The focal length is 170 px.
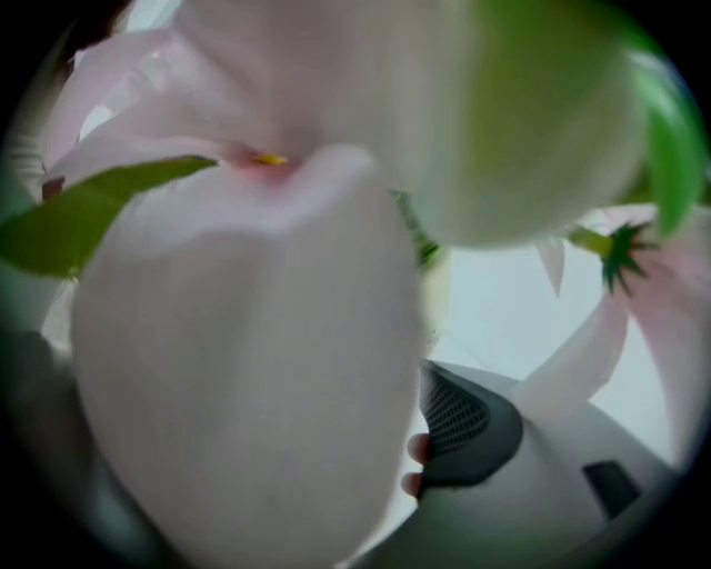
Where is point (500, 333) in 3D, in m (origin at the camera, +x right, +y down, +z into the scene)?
(0.342, 0.122, 0.315)

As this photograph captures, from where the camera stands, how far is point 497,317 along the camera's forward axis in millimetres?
322

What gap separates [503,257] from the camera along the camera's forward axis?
30.1 centimetres

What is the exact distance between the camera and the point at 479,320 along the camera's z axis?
357 mm

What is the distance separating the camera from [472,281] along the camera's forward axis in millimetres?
367

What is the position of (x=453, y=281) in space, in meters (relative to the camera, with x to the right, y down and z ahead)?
(0.259, -0.002, 0.407)

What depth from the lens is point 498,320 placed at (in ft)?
1.05

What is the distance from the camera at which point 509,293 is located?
11.70 inches

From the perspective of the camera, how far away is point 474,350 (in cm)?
36.8

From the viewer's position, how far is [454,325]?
0.41 meters

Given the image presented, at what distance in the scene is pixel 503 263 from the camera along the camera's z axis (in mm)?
303
